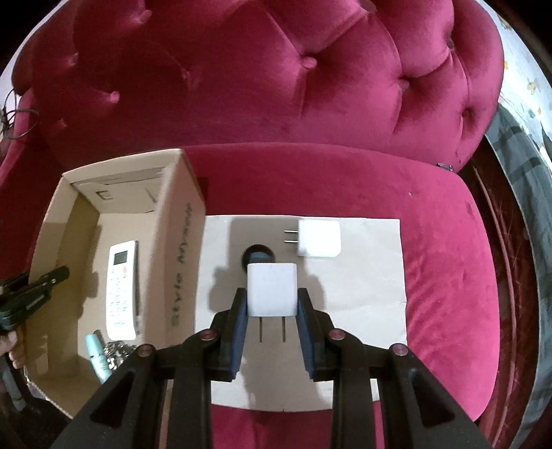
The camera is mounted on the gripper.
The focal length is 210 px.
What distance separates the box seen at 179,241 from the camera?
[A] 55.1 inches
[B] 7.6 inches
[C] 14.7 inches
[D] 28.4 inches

[B] 7.6 inches

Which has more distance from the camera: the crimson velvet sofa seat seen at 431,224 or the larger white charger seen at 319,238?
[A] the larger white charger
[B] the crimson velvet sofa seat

[B] the crimson velvet sofa seat

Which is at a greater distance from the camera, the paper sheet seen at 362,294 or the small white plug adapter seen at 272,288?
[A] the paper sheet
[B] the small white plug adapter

[A] the paper sheet

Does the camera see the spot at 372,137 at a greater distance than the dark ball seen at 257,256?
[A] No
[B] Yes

[B] Yes

